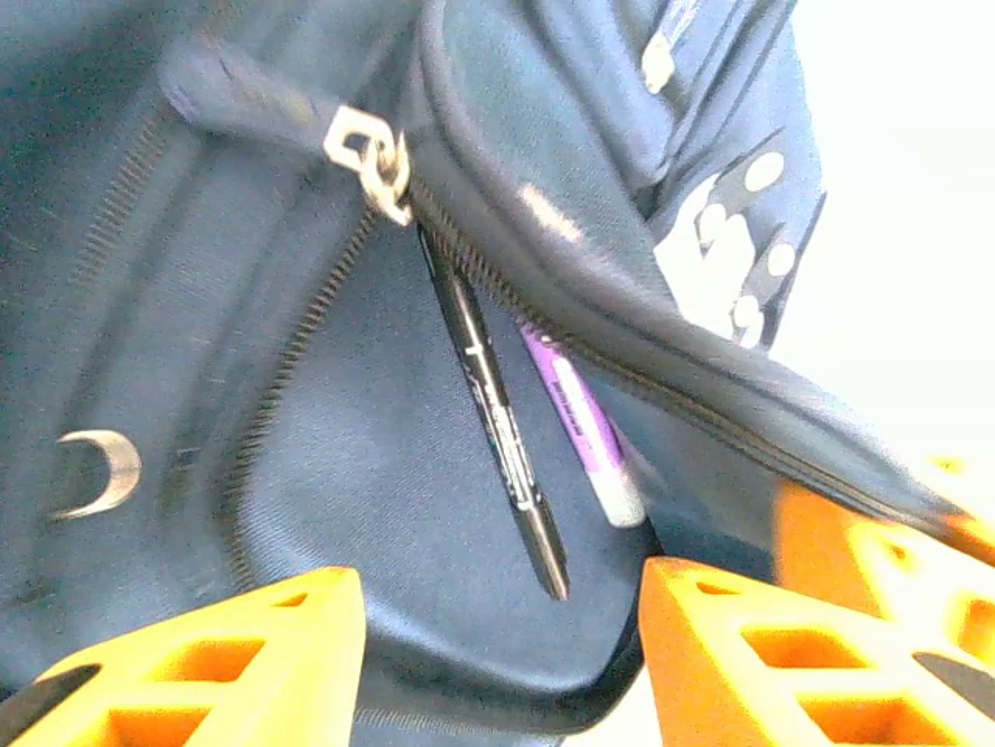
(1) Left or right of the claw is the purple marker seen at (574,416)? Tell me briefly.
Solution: Easy: right.
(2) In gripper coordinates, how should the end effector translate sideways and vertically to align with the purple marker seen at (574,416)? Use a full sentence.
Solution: It's 0.026 meters to the right and 0.031 meters down in the gripper's frame.
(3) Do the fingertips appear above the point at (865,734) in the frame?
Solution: Yes.
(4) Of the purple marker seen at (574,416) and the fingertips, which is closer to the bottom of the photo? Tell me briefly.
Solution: The fingertips are closer to the bottom edge than the purple marker seen at (574,416).
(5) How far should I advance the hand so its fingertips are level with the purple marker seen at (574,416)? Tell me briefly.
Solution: Roughly 0.106 meters ahead of the tips.
